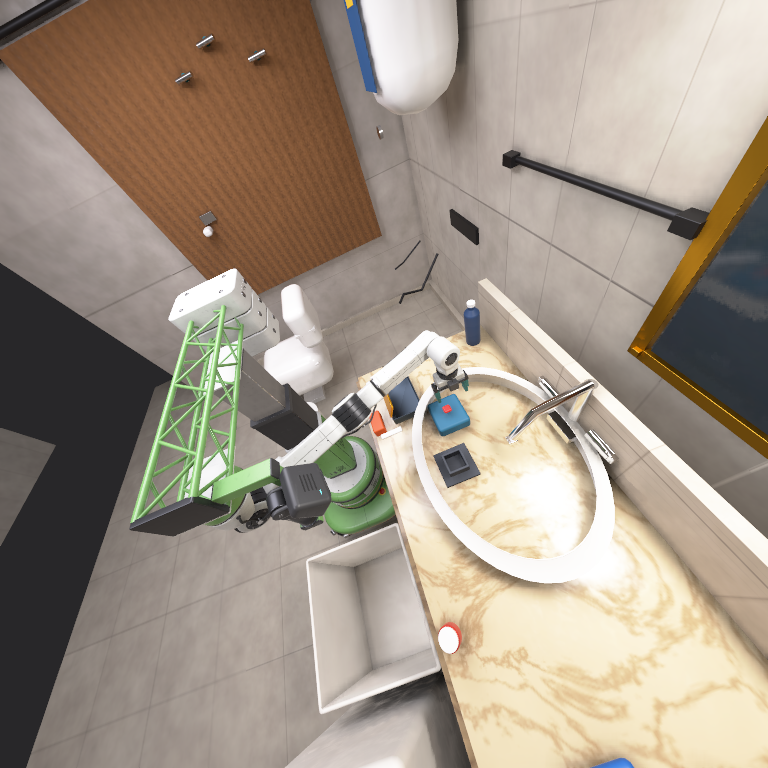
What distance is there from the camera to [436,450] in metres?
1.081

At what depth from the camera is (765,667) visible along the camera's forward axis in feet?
1.941

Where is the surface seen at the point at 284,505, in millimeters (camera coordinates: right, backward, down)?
(-192, -527, 234)

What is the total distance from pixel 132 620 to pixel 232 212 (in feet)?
10.078

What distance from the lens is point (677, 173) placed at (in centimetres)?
63.7

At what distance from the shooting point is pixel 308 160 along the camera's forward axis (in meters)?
1.964

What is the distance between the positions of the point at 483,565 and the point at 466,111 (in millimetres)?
1869

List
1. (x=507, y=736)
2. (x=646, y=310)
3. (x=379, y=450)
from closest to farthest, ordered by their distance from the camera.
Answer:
(x=507, y=736) → (x=646, y=310) → (x=379, y=450)

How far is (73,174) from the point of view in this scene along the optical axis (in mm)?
1744

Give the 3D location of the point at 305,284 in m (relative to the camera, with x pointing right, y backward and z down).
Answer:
(-0.772, -2.690, -0.979)

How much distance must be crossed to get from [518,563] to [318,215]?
254.7 cm

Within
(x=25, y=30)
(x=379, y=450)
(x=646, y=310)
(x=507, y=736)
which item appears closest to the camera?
(x=507, y=736)

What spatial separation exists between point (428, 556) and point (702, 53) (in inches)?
52.57

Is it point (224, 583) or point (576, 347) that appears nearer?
point (576, 347)

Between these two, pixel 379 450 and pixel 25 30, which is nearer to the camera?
pixel 379 450

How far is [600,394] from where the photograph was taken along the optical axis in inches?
30.41

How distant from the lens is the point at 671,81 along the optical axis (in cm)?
58.3

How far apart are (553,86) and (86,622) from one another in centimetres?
406.1

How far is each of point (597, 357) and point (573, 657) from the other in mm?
998

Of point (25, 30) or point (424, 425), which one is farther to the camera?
point (25, 30)

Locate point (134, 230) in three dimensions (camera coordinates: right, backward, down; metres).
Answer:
(-1.850, -2.029, -1.138)

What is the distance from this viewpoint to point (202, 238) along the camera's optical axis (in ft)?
6.967

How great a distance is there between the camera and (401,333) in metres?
2.822
